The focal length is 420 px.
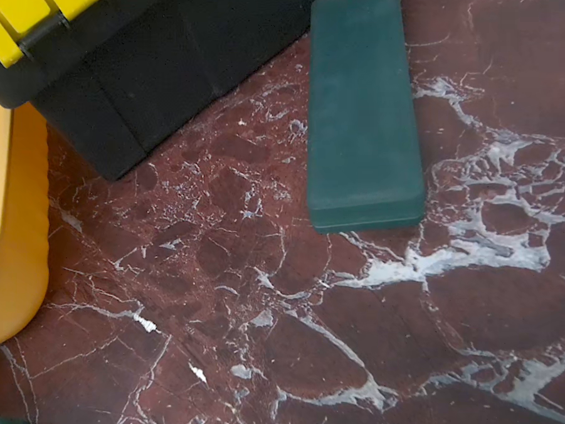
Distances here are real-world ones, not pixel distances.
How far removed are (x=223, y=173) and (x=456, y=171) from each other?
0.533 ft

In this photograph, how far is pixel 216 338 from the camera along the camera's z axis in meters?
0.257

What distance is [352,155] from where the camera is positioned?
0.891ft

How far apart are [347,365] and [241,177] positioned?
0.500 ft

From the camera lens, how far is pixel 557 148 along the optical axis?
27.0 centimetres

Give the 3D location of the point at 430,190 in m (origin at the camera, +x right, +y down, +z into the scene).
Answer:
(0.091, -0.011, 0.276)

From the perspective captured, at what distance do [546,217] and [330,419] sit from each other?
6.24 inches

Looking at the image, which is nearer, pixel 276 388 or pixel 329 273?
pixel 276 388

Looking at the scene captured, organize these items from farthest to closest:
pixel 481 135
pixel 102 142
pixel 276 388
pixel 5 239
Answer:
pixel 102 142, pixel 481 135, pixel 5 239, pixel 276 388

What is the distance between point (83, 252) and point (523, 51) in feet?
1.143

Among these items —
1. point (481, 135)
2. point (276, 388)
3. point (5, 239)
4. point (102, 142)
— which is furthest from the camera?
point (102, 142)

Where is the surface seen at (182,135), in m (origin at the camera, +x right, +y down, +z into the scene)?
(-0.088, -0.060, 0.362)

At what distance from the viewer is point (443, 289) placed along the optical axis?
241 millimetres

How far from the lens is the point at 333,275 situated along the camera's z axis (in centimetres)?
26.1

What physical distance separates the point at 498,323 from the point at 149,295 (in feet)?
0.695

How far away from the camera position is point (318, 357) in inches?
9.31

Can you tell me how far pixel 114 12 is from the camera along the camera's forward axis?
25.8cm

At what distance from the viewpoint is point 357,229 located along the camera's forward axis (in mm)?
270

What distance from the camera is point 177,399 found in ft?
0.792

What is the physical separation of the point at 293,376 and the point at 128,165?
0.214 m

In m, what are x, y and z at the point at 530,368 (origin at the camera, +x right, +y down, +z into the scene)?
(0.118, 0.071, 0.211)

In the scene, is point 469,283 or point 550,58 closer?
point 469,283
